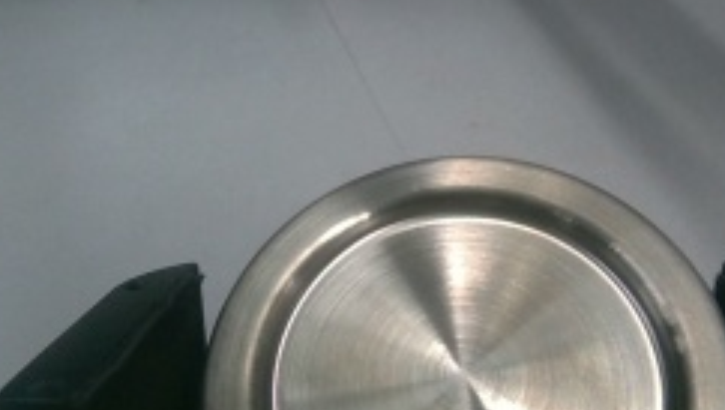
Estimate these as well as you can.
What's the depth to the round steel lid at (468, 393)? (Unit: cm) 7.3
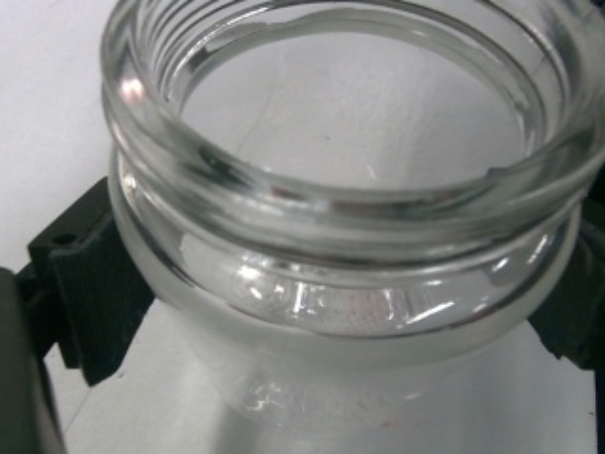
What's the depth to point (594, 349)? (Unit: cm) 7.7
